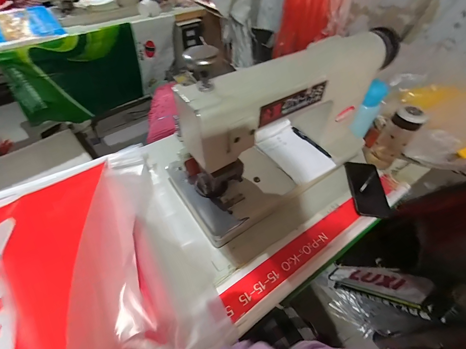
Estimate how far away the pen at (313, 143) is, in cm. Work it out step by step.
Edges: (291, 127), (331, 158)
Actual size across the view ≈ 13.5 cm
Apparent size = √((331 - 291)² + (158 - 127)²) = 51 px
Focal length ≈ 230 px
Depth = focal length · actual size / apparent size = 230 · 13.5 / 51 = 60.9 cm
